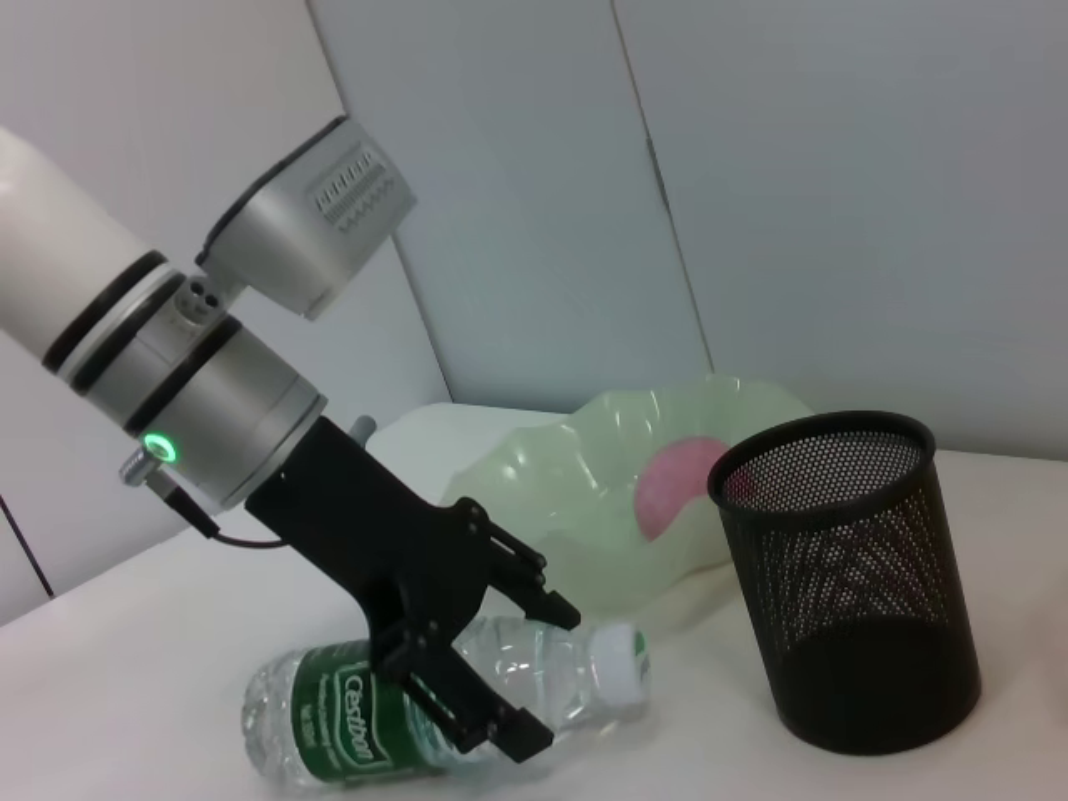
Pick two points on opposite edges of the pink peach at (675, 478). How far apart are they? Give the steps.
Actual size ≈ 6.1 cm
Edge pixels: (636, 515), (719, 439)
Size in pixels = √((719 - 636)² + (515 - 439)²) = 113 px
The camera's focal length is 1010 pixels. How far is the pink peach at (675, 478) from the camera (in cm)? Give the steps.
Distance from the camera = focal length × actual size / size in pixels = 1010 × 6.1 / 113 = 54.5 cm
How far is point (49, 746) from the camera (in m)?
0.581
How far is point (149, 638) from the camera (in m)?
0.680
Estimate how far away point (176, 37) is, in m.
0.849
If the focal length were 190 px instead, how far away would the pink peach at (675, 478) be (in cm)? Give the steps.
Distance from the camera = focal length × actual size / size in pixels = 190 × 6.1 / 113 = 10.3 cm
